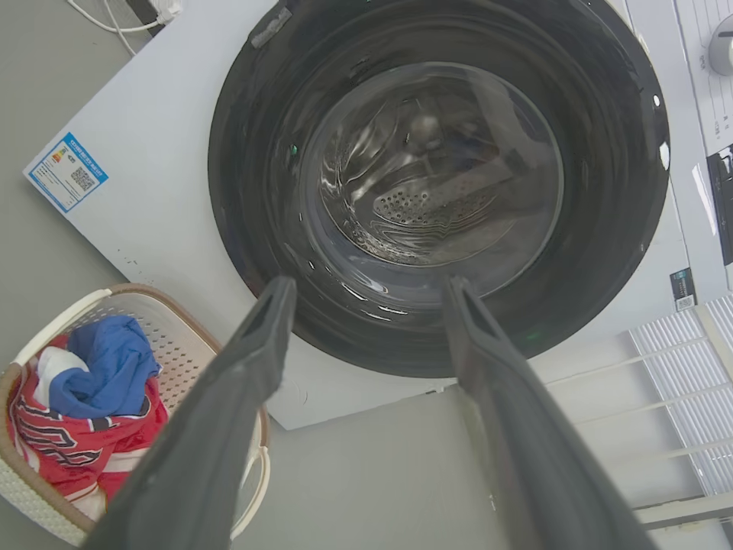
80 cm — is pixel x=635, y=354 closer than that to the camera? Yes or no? No.
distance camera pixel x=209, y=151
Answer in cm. Somewhere near 41.8 cm.
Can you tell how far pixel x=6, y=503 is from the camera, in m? Estimated at 0.383 m.
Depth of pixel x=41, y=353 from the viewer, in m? 0.338 m or so.
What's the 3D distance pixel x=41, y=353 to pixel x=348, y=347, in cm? roughly 33.0 cm
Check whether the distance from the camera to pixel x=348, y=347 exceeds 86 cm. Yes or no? No.
